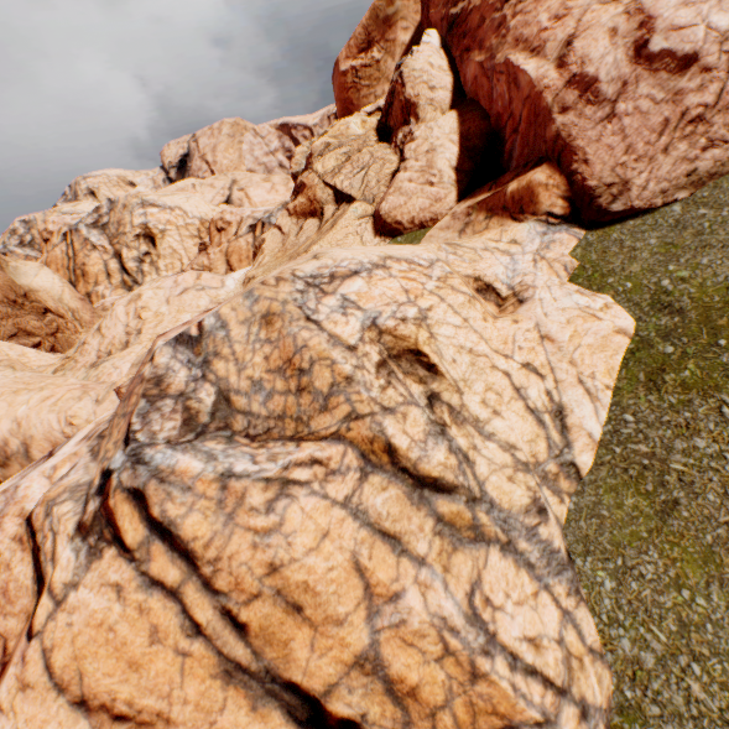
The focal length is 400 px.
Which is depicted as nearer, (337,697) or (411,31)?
(337,697)

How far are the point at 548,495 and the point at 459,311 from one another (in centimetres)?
190

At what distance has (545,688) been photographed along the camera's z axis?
8.77 ft

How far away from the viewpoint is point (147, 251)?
41121 millimetres

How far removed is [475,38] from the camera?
7315 mm

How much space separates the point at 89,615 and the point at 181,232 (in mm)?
45081

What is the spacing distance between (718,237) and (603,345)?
1735 mm

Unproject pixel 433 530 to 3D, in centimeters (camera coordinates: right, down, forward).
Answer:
(53, 125, 303)

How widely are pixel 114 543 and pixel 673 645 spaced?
4.15 meters

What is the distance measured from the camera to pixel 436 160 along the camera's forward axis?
23.0 feet

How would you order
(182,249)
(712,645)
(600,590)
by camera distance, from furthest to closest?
(182,249)
(600,590)
(712,645)

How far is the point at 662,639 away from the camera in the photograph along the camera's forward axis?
2.86 metres

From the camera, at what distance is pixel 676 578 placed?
9.83ft

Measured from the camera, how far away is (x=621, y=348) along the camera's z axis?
412cm

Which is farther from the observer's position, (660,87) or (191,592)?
(660,87)

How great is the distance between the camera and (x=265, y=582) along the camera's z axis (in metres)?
2.82

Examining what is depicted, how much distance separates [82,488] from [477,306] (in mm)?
4047

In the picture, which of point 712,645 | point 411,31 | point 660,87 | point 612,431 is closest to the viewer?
point 712,645

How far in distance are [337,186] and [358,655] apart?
8.46 metres

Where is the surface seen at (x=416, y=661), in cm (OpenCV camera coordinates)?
(36, 201, 274)

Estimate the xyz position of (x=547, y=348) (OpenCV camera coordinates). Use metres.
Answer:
(1.94, -0.18, 4.16)

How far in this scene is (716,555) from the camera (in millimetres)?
2940

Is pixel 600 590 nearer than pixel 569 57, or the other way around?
pixel 600 590
